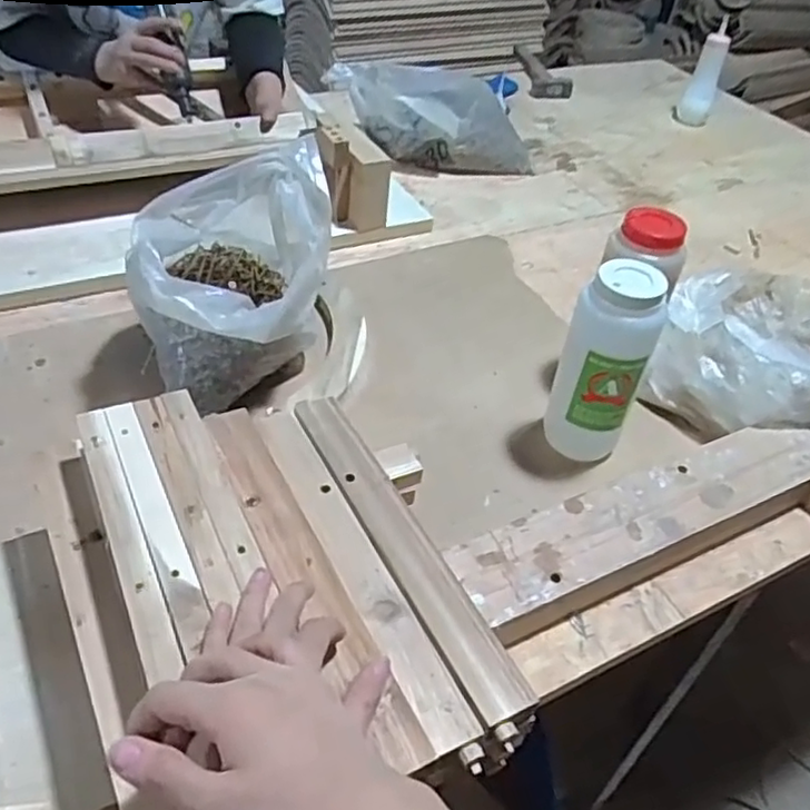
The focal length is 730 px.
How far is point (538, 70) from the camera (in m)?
1.634
